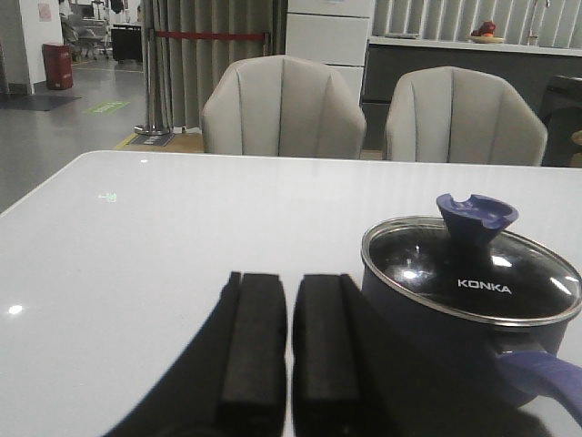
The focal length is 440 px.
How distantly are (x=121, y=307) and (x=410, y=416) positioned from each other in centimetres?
41.6

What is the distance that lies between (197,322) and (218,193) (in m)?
0.327

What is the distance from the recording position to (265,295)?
0.100m

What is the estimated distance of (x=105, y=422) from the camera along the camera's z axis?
0.310 metres

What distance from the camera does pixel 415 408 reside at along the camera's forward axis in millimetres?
65

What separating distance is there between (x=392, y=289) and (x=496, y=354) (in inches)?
3.03

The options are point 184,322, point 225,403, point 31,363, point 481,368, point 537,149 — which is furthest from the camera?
point 537,149

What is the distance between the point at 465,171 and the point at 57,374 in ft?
2.565

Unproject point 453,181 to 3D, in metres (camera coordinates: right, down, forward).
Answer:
(0.302, -0.031, 0.836)

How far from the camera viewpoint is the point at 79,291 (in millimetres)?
450

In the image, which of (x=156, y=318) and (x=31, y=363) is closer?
(x=31, y=363)

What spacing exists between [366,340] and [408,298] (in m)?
0.247

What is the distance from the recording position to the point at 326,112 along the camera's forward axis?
1333 mm

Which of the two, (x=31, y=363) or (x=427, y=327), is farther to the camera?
(x=31, y=363)

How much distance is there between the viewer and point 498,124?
1.351m

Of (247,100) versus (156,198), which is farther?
(247,100)

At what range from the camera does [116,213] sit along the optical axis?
624mm

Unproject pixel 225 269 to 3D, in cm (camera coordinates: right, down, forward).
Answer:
(-7.6, 8.0, 50.5)

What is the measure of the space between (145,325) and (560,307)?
335 millimetres

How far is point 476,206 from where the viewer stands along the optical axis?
0.373m

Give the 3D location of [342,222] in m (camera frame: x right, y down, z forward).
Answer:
(0.073, 0.035, 0.639)

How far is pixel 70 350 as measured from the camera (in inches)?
14.66

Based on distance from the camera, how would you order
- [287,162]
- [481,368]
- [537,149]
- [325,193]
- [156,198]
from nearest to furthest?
[481,368] < [156,198] < [325,193] < [287,162] < [537,149]
